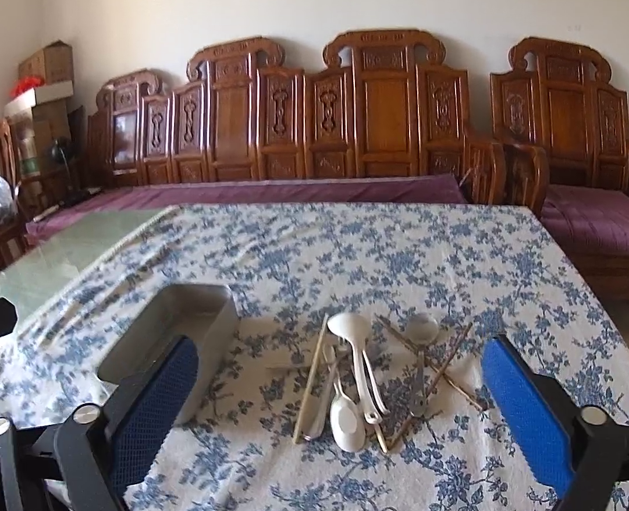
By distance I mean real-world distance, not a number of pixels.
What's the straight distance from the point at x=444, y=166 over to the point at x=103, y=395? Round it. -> Approximately 1.4 meters.
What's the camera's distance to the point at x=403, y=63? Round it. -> Approximately 1.3 meters.
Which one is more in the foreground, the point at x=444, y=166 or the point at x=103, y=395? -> The point at x=103, y=395.
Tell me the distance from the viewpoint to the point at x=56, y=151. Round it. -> Approximately 1.6 meters.
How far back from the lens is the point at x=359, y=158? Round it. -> Approximately 1.5 meters.
